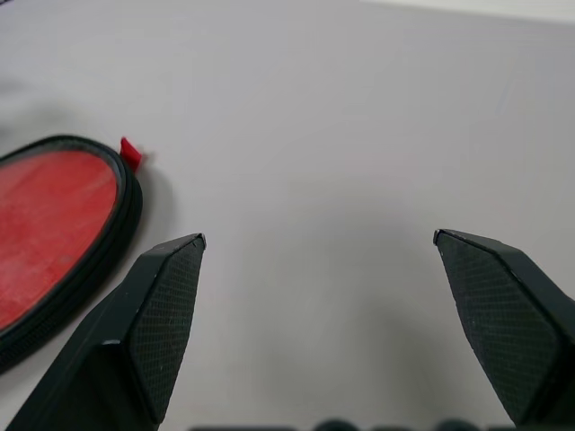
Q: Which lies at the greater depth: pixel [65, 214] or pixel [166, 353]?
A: Pixel [65, 214] is more distant.
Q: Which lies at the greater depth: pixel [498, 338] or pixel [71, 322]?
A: Pixel [71, 322] is more distant.
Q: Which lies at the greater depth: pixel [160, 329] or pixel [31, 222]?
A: Pixel [31, 222] is more distant.
